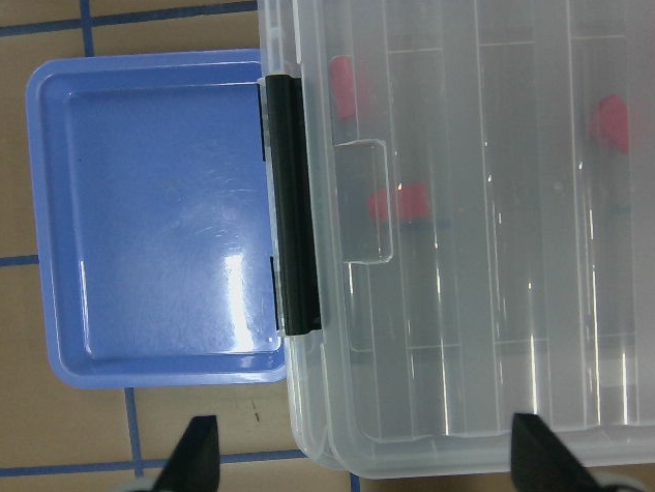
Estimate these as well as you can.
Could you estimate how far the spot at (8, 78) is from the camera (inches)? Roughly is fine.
20 in

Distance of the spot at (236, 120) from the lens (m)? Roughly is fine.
0.50 m

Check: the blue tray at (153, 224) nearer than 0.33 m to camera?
No

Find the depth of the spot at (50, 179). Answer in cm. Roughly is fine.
49 cm

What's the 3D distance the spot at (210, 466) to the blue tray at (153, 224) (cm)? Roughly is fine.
41 cm

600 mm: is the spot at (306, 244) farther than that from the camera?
No

